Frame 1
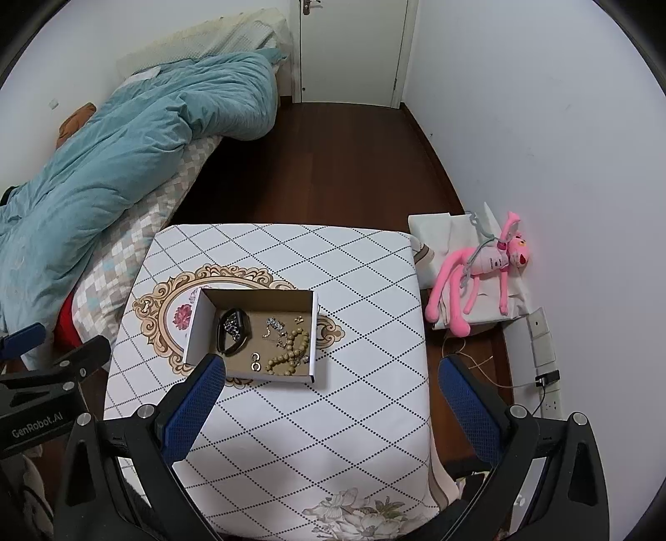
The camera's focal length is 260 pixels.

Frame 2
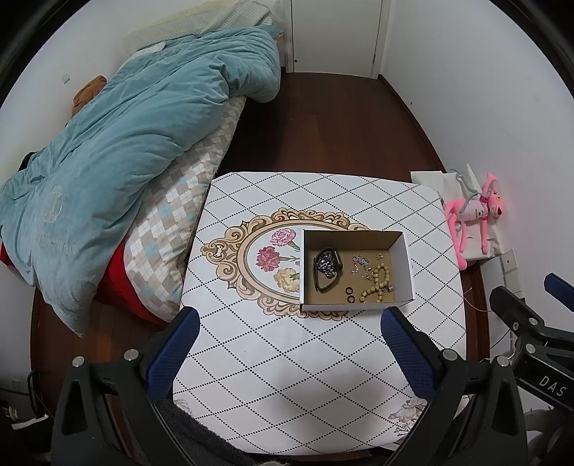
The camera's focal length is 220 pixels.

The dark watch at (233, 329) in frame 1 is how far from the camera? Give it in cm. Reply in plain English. 38.0 centimetres.
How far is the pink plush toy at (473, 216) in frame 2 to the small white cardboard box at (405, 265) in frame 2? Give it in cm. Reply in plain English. About 65.9 centimetres apart.
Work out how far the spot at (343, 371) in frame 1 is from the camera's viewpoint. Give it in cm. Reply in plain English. Roughly 37.0 centimetres from the viewpoint.
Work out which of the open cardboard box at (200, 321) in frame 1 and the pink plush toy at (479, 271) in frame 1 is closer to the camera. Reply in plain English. It looks like the open cardboard box is nearer.
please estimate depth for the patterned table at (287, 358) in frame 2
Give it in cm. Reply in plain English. 32.5 centimetres from the camera.
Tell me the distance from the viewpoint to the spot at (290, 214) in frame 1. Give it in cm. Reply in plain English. 113.5 centimetres or so.
